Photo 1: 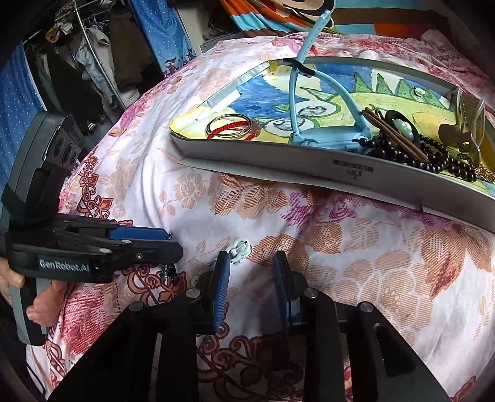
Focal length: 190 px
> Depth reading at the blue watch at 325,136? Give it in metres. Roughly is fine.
That's 0.11 meters.
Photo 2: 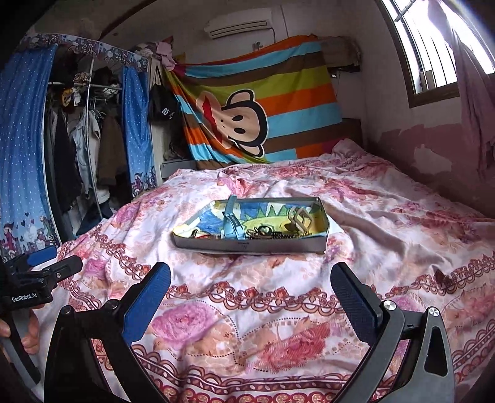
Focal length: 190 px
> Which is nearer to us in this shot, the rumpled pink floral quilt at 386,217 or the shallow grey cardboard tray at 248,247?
It looks like the shallow grey cardboard tray is nearer.
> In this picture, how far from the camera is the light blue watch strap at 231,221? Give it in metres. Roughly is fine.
It's 0.40 meters away.
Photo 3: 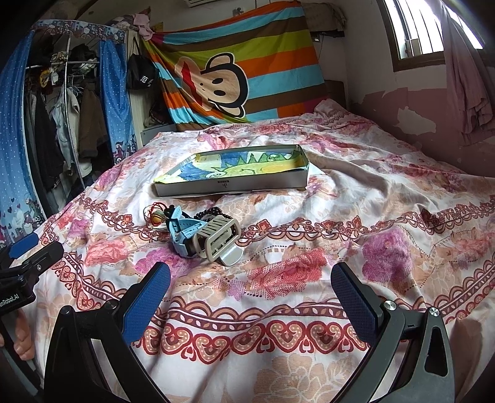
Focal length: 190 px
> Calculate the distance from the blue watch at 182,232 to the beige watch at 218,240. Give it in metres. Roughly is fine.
That's roughly 0.05 meters.
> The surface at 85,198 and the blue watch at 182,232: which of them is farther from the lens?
That's the surface at 85,198.
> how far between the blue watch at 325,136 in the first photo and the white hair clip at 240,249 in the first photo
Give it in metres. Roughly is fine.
roughly 0.10 meters
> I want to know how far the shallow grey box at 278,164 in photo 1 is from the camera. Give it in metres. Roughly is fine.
Somewhere near 0.13 meters.
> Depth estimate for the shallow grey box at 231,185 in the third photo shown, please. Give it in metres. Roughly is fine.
I'd say 0.38 meters.
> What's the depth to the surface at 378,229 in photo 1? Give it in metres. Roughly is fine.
I'd say 0.09 meters.
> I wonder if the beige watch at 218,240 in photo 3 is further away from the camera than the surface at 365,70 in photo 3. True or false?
False.
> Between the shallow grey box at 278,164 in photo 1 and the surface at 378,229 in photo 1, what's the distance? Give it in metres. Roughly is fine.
The distance is about 0.08 meters.
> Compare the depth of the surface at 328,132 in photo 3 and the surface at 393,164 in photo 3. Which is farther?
The surface at 328,132 in photo 3 is further.
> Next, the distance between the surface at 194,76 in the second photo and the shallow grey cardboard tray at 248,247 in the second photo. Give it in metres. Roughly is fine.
1.84 meters
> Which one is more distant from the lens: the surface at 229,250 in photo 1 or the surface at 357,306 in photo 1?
The surface at 229,250 in photo 1 is the farther one.
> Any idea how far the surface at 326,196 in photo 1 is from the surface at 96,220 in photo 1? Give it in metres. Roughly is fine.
My estimate is 0.21 meters.
